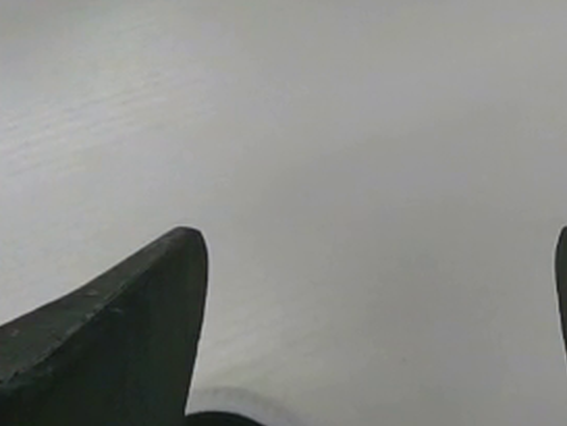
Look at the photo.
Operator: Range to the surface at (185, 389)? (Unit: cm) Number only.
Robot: 14
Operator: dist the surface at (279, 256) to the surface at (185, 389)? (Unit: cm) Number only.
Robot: 20
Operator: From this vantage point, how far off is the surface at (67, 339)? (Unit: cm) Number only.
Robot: 10
